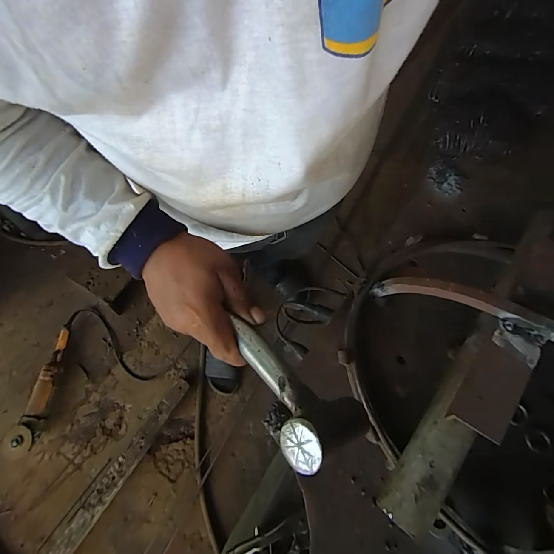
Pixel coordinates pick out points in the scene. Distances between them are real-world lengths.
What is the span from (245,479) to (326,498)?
833mm

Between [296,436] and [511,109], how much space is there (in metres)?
1.743

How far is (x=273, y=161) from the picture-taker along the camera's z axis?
0.225 metres

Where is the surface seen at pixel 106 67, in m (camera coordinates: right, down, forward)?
(-0.091, -0.112, 0.158)

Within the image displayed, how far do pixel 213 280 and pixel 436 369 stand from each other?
0.217 meters

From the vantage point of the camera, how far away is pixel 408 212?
375mm

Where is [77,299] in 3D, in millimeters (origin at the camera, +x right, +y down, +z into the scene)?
(-709, 74, 1135)

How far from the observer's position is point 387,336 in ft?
1.113

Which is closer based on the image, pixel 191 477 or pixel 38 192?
pixel 38 192

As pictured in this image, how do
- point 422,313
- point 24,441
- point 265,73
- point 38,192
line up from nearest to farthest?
point 265,73
point 38,192
point 422,313
point 24,441

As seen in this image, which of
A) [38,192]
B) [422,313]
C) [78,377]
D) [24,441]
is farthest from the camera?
[78,377]

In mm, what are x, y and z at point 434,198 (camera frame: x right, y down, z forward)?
(171, -91, 387)

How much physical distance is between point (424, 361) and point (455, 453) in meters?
0.088

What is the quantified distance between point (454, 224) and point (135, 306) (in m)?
1.056

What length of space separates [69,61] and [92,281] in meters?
1.026

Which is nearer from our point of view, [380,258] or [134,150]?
[134,150]

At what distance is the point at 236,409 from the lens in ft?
3.556

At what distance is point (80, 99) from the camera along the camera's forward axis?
0.586 feet

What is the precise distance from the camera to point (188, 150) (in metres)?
0.237

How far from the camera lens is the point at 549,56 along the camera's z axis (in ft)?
4.622

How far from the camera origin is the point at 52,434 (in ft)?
3.314

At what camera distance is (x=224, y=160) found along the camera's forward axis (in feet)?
0.782

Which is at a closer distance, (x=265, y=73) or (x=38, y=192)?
(x=265, y=73)
